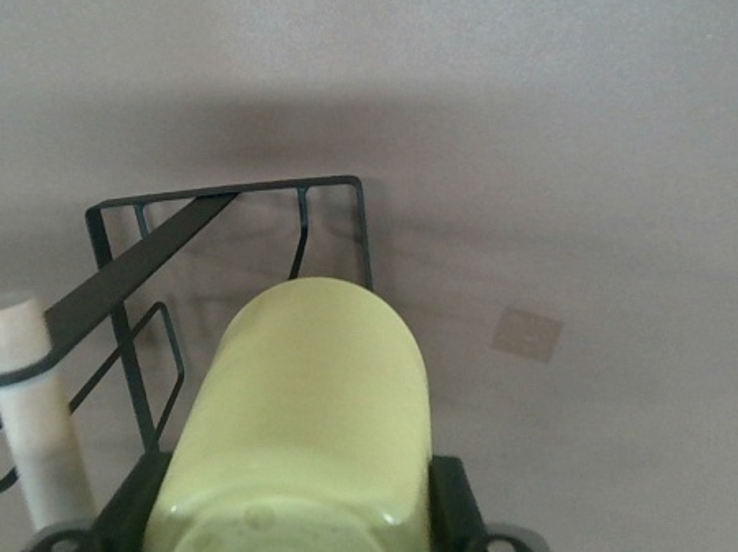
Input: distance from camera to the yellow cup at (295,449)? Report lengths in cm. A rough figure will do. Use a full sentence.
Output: The yellow cup at (295,449) appears at a camera distance of 12 centimeters.
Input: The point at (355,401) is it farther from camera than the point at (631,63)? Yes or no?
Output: No.
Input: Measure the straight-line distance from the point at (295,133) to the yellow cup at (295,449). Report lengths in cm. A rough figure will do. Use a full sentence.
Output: As the crow flies, the point at (295,133) to the yellow cup at (295,449) is 19 centimeters.
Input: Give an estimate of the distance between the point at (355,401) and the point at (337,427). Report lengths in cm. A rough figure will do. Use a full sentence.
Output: The point at (355,401) and the point at (337,427) are 1 centimeter apart.
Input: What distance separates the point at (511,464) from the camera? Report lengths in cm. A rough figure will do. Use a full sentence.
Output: The point at (511,464) lies at roughly 34 centimeters from the camera.
